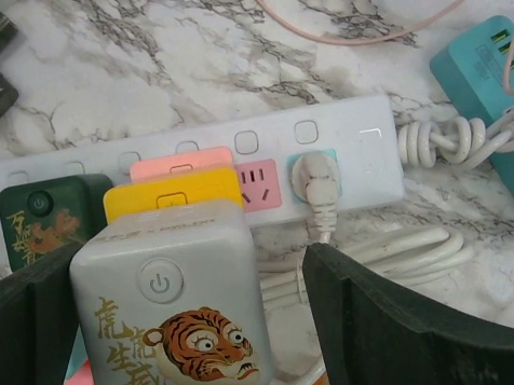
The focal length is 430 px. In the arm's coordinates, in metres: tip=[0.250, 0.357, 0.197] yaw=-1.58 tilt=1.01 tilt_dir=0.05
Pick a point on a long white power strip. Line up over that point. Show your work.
Long white power strip: pixel (353, 131)
Going straight down, the gripper lands at: (196, 254)
Gap right in the image ~ 0.090 m
Gap up in the image ~ 0.083 m
Image right, in the arm's axes = (cos(yaw), sin(yaw)) = (cos(-1.58), sin(-1.58)) = (-0.009, -1.000)
Image up, in the arm's axes = (-sin(yaw), cos(yaw)) = (1.000, -0.009)
Move = gap right * image right + gap up * image up = 0.090 * (-0.009, -1.000) + 0.083 * (1.000, -0.009) = (0.082, -0.091) m
New position = tip + move = (0.250, 0.357) + (0.082, -0.091) = (0.332, 0.266) m
Distance to move = sqrt(0.082**2 + (-0.091)**2) = 0.122 m
Lined up before moving (within 0.02 m)? 0.122 >= 0.02, so no
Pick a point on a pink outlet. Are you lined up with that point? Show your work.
Pink outlet: pixel (259, 184)
Going straight down, the gripper lands at: (196, 254)
Gap right in the image ~ 0.026 m
Gap up in the image ~ 0.048 m
Image right, in the arm's axes = (cos(yaw), sin(yaw)) = (cos(-1.58), sin(-1.58)) = (-0.009, -1.000)
Image up, in the arm's axes = (-sin(yaw), cos(yaw)) = (1.000, -0.009)
Move = gap right * image right + gap up * image up = 0.026 * (-0.009, -1.000) + 0.048 * (1.000, -0.009) = (0.048, -0.026) m
New position = tip + move = (0.250, 0.357) + (0.048, -0.026) = (0.298, 0.331) m
Distance to move = sqrt(0.048**2 + (-0.026)**2) = 0.055 m
Lined up (within 0.02 m)? 0.055 >= 0.02, so no
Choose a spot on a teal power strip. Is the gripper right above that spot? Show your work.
Teal power strip: pixel (468, 67)
Going straight down, the gripper lands at: (196, 254)
Gap right in the image ~ 0.174 m
Gap up in the image ~ 0.129 m
Image right, in the arm's axes = (cos(yaw), sin(yaw)) = (cos(-1.58), sin(-1.58)) = (-0.009, -1.000)
Image up, in the arm's axes = (-sin(yaw), cos(yaw)) = (1.000, -0.009)
Move = gap right * image right + gap up * image up = 0.174 * (-0.009, -1.000) + 0.129 * (1.000, -0.009) = (0.127, -0.175) m
New position = tip + move = (0.250, 0.357) + (0.127, -0.175) = (0.377, 0.182) m
Distance to move = sqrt(0.127**2 + (-0.175)**2) = 0.216 m
Lined up (within 0.02 m)? 0.216 >= 0.02, so no
